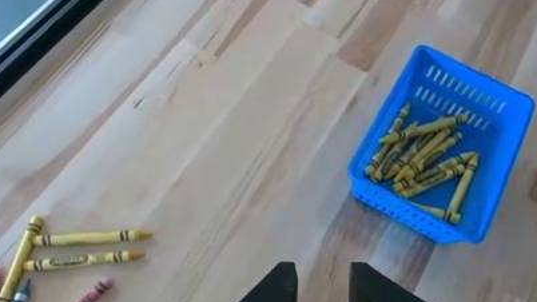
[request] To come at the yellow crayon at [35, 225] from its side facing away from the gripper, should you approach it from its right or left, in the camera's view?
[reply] left
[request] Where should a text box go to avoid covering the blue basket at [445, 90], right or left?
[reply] left
